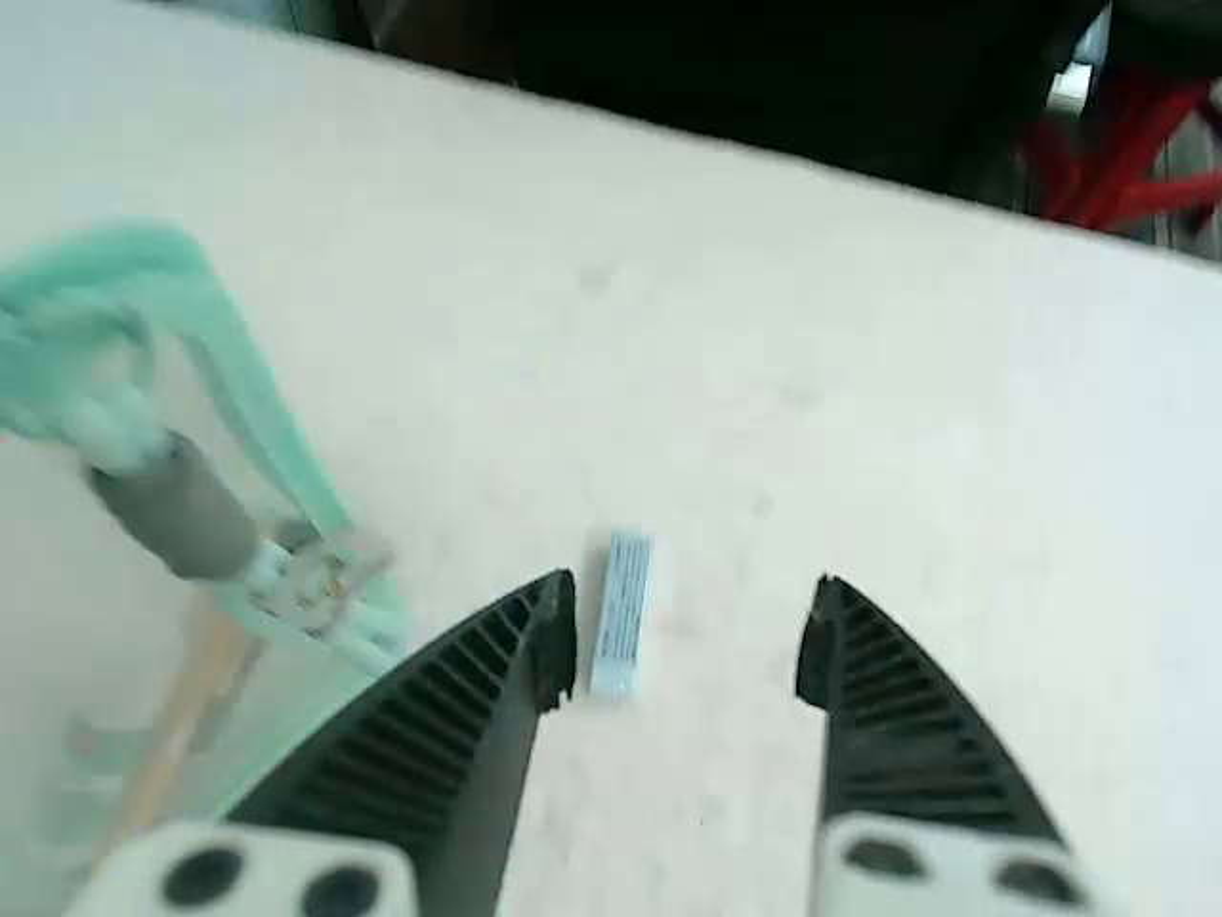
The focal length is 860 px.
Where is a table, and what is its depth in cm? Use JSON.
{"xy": [858, 342], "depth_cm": 41.0}
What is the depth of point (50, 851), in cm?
29.3
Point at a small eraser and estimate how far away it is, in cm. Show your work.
Location: (623, 610)
Edge pixels: (611, 699), (631, 532)
Size in the image = sqrt((631 - 611)**2 + (699 - 532)**2) = 168 px
Real size ~ 6.5 cm
Distance from the camera = focal length * real size / size in the image = 860 * 6.5 / 168 = 33.3 cm
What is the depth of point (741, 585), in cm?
35.0
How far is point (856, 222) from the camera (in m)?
0.44
